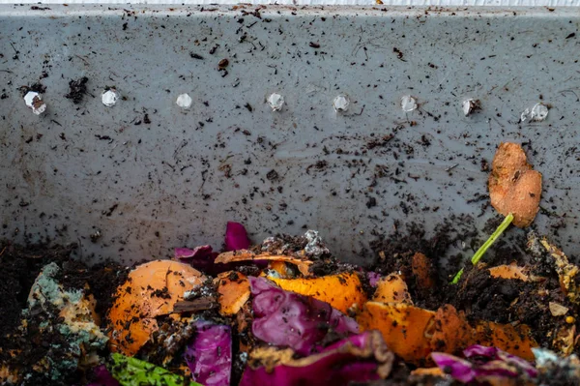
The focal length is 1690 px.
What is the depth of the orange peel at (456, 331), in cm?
83.2
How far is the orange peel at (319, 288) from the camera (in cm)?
85.9
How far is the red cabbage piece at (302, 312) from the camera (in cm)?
83.0
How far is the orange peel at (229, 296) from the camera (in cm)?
86.3
